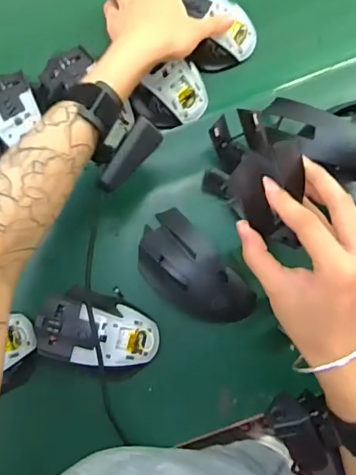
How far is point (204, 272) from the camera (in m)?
0.437
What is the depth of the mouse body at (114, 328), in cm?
43.7
